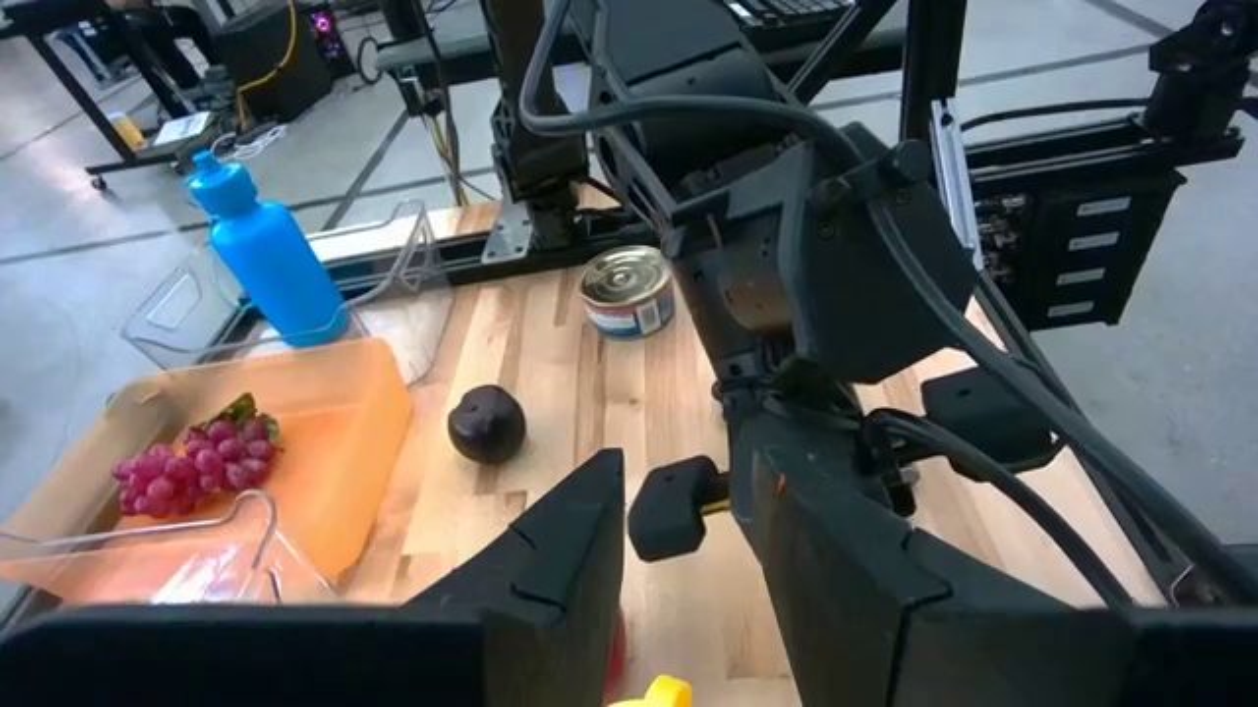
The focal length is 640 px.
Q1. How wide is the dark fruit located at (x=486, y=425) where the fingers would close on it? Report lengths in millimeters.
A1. Approximately 54 mm

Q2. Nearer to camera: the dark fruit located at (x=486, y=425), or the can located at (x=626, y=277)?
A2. The dark fruit

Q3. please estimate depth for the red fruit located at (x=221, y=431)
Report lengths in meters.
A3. Approximately 0.515 m

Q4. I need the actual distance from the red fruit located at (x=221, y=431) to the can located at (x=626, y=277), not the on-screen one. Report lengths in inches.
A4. Approximately 14.1 in

